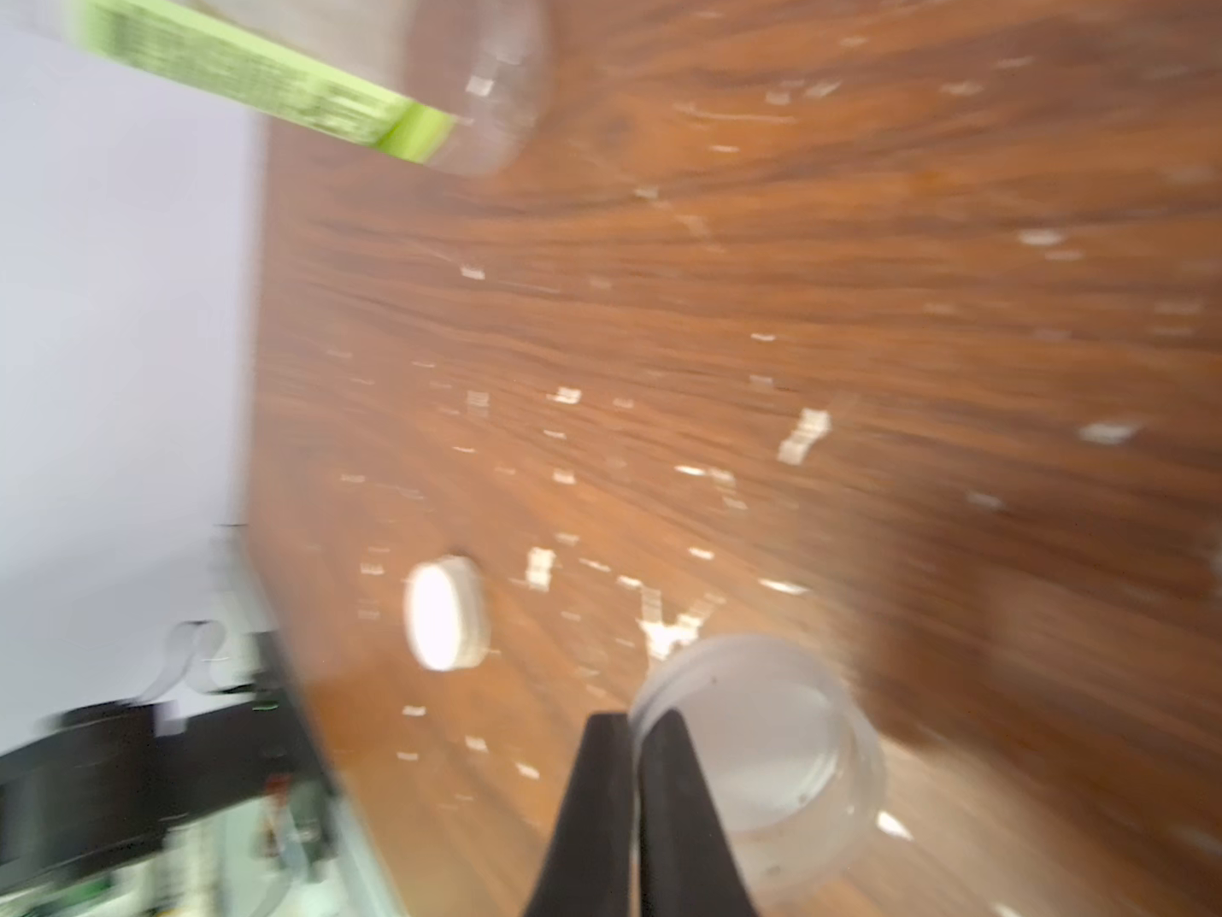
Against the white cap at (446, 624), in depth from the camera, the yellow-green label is closer.
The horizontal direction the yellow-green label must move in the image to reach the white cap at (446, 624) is right.
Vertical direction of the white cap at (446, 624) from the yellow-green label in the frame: down
